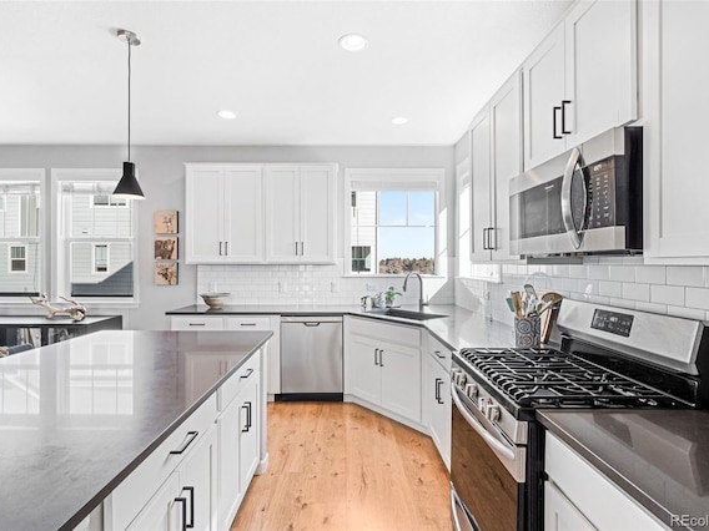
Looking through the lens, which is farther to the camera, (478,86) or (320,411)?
(320,411)

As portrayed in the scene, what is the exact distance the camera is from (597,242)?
4.64ft

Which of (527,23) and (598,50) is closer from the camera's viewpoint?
(598,50)

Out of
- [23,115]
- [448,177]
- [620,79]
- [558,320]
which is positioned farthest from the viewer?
[448,177]

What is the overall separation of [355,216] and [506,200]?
2.52m

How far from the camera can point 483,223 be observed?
2.79 m

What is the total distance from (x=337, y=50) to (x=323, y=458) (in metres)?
2.55

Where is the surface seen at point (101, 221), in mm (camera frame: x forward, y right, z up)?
(4793, -2696, 473)

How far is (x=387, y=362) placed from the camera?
147 inches

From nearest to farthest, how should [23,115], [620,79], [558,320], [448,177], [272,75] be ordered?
[620,79] < [558,320] < [272,75] < [23,115] < [448,177]

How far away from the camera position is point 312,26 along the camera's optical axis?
234 centimetres

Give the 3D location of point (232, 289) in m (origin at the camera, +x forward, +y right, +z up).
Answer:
(4.73, -1.28, -0.26)

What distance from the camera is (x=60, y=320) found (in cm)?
434

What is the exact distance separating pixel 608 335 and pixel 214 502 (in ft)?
5.51

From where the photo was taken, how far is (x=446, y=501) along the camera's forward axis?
8.05ft

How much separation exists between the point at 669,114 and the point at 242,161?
415 cm

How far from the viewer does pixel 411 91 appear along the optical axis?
3242mm

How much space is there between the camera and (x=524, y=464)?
1.33 metres

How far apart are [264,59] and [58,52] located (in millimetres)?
1197

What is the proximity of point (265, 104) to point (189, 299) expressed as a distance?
2.30 m

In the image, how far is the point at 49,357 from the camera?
6.48ft

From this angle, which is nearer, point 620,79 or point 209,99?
point 620,79

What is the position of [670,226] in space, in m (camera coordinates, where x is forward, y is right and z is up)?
(1.18, 0.82, 0.10)
